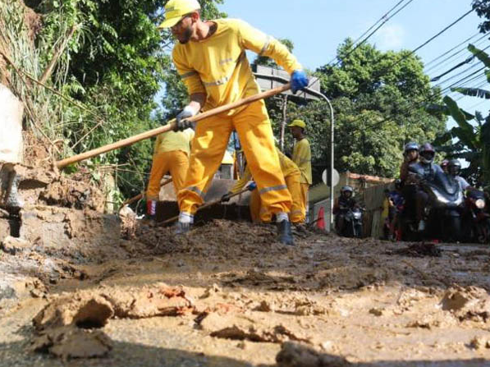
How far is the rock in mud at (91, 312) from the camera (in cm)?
188.1
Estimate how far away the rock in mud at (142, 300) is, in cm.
213.9
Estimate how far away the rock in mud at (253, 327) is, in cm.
183.6
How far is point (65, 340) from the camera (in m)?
1.657
